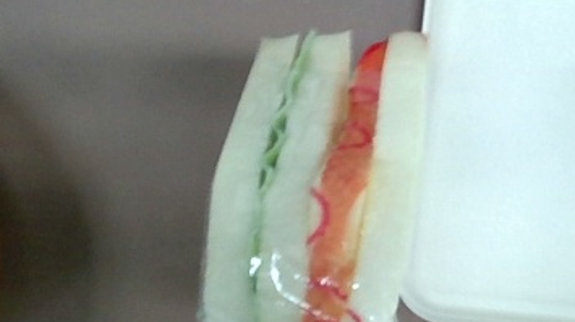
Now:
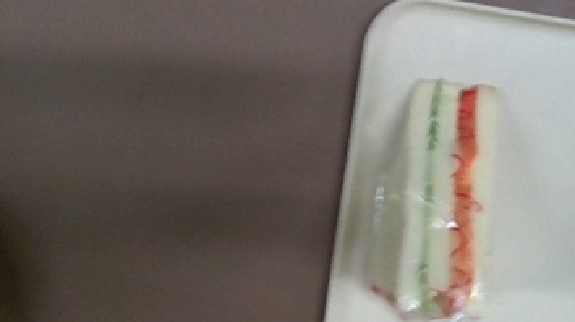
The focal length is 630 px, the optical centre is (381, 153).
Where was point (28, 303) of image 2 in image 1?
[90, 234]
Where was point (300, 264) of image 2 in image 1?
hidden
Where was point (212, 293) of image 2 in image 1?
hidden
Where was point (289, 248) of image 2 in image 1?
hidden
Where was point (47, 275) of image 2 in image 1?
[108, 204]
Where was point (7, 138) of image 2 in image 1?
[58, 60]
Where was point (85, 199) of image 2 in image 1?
[141, 122]
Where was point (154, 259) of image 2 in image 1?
hidden
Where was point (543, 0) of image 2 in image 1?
out of view
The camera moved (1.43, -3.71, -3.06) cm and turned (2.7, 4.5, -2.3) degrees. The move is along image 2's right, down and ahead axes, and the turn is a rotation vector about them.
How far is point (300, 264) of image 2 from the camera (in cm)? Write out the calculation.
Same point in image 1: hidden, so can't triangulate
Depth by eye ≈ 41.3 cm
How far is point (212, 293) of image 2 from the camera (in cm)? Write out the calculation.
Same point in image 1: hidden, so can't triangulate
Depth by eye ≈ 41.6 cm
